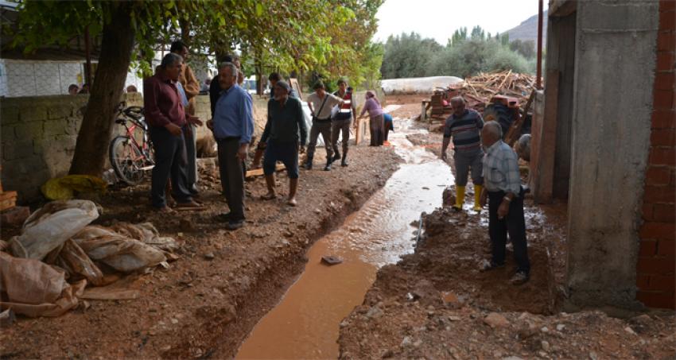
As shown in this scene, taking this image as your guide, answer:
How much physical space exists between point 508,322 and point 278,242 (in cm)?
292

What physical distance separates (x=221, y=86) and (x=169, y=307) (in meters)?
2.65

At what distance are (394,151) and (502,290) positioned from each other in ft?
30.3

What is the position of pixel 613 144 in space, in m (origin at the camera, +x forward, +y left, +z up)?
(3.52, -1.92, 0.25)

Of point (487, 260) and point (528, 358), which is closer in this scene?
point (528, 358)

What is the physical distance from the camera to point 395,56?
40.1 metres

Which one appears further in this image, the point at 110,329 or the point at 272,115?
the point at 272,115

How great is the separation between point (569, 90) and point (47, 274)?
6106 millimetres

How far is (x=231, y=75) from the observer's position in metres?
5.57

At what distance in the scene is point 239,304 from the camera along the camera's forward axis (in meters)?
4.57

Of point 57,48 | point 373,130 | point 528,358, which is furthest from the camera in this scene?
point 373,130

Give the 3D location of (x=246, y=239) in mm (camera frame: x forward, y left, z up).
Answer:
(5629, 1015, -665)

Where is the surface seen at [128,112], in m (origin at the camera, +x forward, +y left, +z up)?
(7.40, 3.07, 0.99)

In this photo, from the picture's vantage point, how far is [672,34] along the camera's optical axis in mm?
3328

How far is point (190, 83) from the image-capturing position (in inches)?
265

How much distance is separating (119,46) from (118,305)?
3.63 metres

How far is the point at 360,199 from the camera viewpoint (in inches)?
345

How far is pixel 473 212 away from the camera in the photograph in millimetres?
6922

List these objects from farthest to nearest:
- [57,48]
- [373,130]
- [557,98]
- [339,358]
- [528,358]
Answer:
[373,130] > [57,48] > [557,98] > [339,358] > [528,358]

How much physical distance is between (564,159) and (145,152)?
597 cm

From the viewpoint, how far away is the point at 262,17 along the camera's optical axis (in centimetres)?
660

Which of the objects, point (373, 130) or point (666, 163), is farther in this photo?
point (373, 130)

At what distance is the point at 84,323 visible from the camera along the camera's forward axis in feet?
11.8
